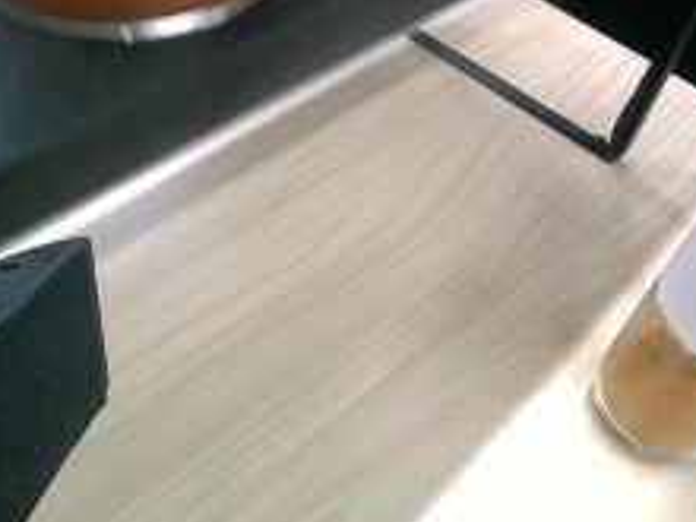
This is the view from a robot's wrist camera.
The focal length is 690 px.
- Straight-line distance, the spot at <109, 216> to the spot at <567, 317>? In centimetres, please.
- They're about 23.3 centimetres apart.
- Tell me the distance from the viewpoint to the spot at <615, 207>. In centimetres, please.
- It's roughly 39.1 centimetres from the lens.
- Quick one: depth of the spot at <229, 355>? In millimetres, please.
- 306 millimetres.
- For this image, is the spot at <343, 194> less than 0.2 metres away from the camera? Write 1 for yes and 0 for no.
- 0
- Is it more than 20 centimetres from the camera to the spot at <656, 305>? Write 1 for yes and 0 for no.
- 1
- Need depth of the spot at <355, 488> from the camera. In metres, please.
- 0.278 metres or so.
